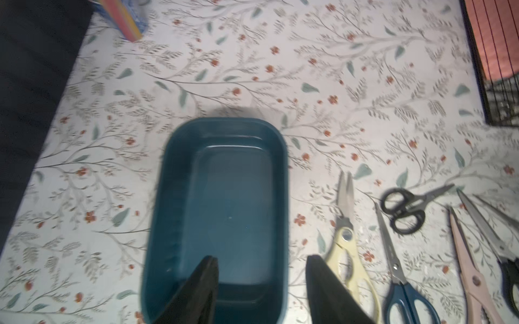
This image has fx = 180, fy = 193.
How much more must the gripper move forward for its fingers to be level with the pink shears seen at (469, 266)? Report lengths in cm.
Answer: ~9.5cm
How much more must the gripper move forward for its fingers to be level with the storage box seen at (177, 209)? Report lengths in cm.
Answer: ~14.1cm
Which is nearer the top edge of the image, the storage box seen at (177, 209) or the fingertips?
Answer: the storage box seen at (177, 209)
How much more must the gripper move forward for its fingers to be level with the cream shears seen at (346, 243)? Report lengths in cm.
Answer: ~11.7cm
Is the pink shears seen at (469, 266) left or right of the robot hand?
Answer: right
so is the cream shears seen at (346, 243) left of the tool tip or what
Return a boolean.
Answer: false
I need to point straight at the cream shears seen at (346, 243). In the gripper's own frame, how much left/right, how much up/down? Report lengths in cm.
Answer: 12.3cm right; 12.4cm down
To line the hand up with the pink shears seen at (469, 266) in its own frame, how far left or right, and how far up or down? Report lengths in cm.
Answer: 28.3cm right; 14.0cm down
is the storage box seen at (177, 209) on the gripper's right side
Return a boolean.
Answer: false
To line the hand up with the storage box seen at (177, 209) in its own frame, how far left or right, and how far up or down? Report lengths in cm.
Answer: 11.7cm left; 8.8cm down
